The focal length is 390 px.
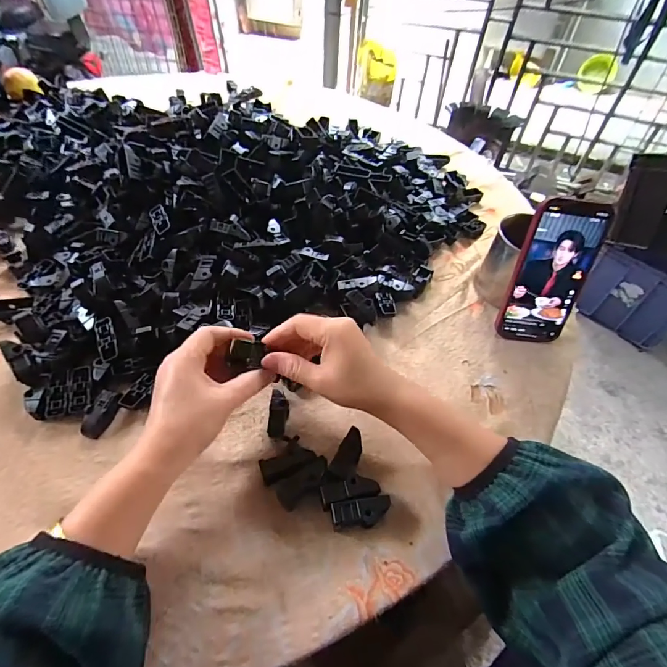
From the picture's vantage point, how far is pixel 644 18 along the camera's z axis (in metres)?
1.982

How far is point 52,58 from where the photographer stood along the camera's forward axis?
2.058 m

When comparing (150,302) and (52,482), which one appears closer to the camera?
(52,482)

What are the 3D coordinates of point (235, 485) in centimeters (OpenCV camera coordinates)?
(-8.4, 13.1, 33.0)

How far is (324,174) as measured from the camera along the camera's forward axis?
0.563 metres

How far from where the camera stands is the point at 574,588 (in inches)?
10.34

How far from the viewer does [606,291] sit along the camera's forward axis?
1698 millimetres

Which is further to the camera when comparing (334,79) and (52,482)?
(334,79)

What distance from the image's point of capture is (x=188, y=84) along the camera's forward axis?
899 mm

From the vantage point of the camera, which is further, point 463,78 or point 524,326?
point 463,78

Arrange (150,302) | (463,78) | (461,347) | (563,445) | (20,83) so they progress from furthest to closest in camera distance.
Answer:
(463,78)
(563,445)
(20,83)
(461,347)
(150,302)

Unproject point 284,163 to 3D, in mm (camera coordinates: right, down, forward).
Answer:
(-69, -240, 544)

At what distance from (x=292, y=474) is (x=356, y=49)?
8.836ft

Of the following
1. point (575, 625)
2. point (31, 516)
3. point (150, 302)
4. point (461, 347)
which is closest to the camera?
point (575, 625)

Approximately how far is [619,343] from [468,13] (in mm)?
1994

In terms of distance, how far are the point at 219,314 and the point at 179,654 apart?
0.913 ft

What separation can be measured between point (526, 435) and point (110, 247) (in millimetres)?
489

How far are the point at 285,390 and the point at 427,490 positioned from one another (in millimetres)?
163

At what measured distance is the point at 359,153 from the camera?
2.090 feet

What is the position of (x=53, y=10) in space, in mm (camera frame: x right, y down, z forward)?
(-1313, -1517, 1809)

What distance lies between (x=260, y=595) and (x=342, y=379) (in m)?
0.169

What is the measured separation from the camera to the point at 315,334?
12.26 inches

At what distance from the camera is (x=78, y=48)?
1934mm
